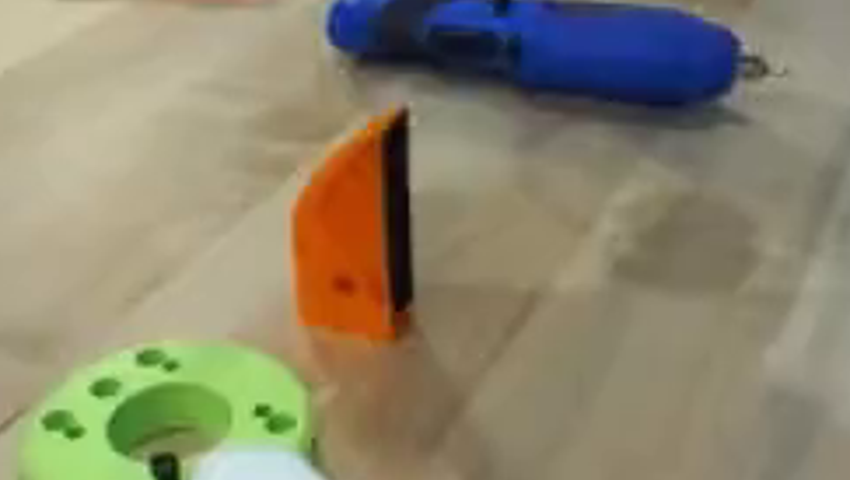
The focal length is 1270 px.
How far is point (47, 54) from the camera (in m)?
0.662
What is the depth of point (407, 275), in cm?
46.9
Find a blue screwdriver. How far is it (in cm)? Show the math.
Pixel: (631, 54)
Endpoints: (330, 23), (765, 67)
Span in pixels = √((765 − 330)² + (67 − 23)²) = 437 px
Physical span ≈ 22.6 cm
Distance from the camera = focal length × physical span ÷ span in pixels = 1270 × 22.6 ÷ 437 = 65.7 cm
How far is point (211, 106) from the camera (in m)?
0.617
